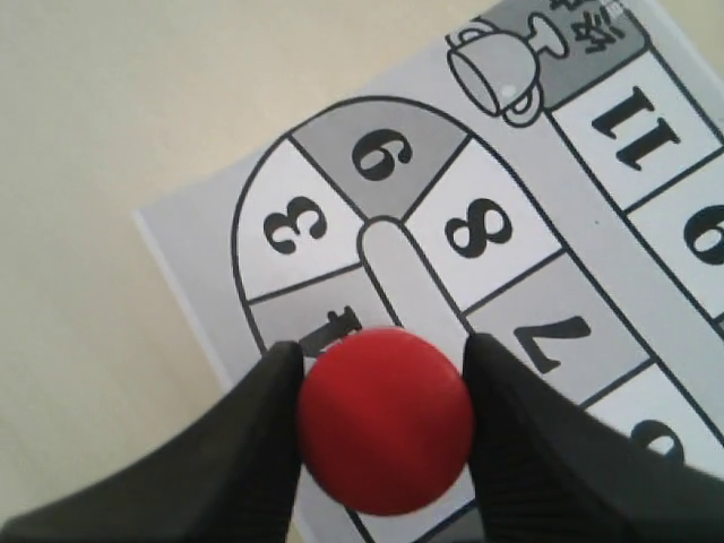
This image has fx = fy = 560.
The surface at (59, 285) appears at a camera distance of 8 inches.
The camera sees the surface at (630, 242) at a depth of 8 inches.
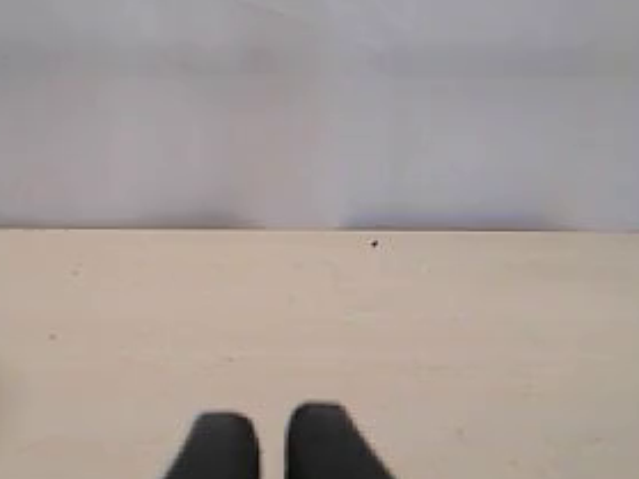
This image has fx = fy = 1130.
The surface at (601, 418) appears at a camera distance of 22 inches.
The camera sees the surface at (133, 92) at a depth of 27 inches.
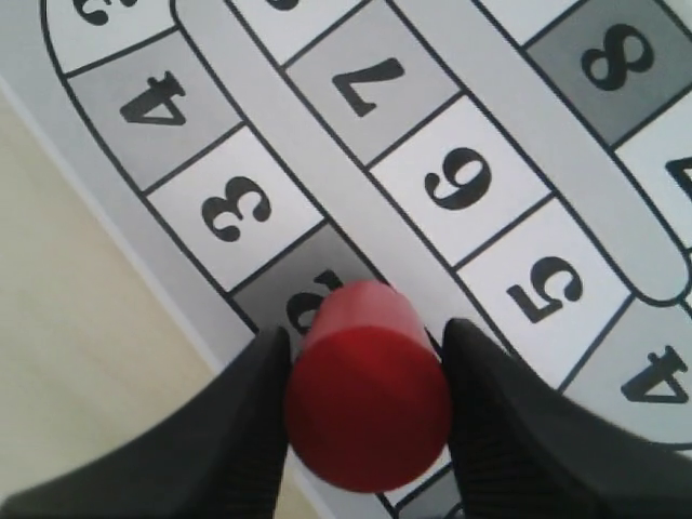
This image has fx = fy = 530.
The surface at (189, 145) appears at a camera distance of 8 inches.
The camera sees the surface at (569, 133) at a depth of 7 inches.
